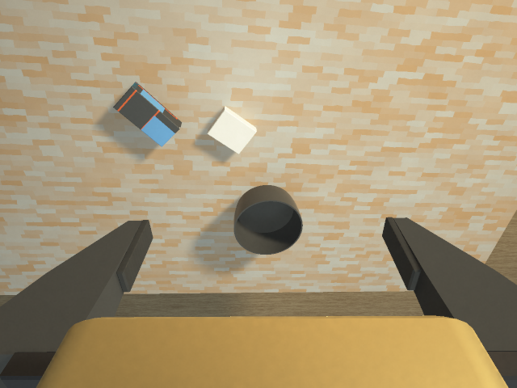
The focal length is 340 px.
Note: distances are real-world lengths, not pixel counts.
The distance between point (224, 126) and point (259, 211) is 6.3 inches.
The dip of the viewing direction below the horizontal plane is 57 deg.
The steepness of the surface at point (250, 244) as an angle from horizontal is 88 deg.
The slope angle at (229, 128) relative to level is 0 deg.
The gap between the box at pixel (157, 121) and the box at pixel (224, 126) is 1.4 inches.
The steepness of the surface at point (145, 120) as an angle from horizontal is 0 deg.
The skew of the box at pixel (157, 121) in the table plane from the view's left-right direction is 47 deg.
